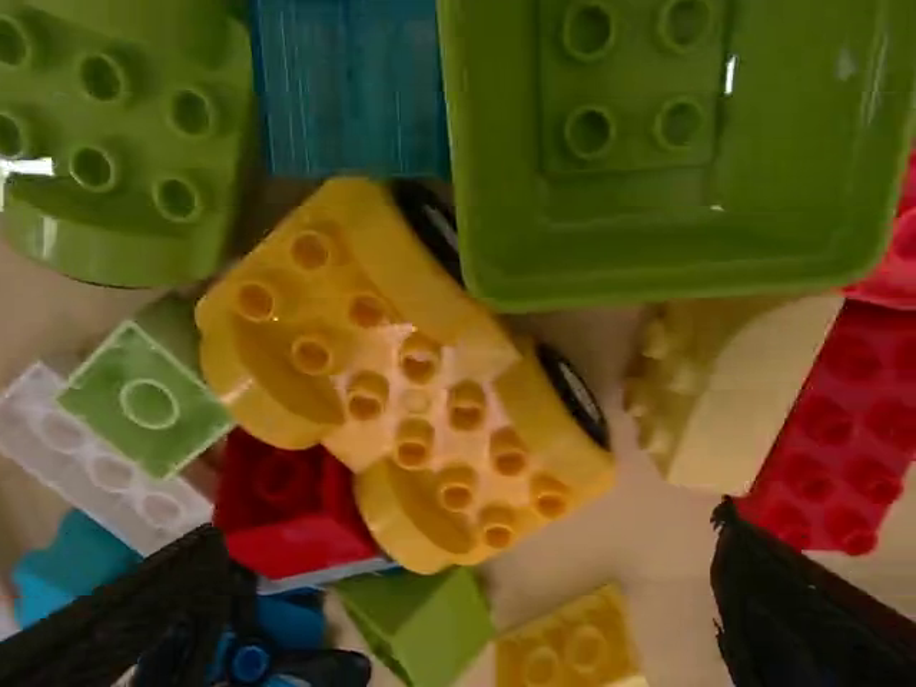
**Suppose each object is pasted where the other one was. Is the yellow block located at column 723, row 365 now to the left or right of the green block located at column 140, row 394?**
left

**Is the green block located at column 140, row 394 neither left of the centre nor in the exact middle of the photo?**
no

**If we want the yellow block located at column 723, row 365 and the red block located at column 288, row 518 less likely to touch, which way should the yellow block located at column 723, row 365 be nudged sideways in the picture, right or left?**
right

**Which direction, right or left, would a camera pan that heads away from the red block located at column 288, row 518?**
right

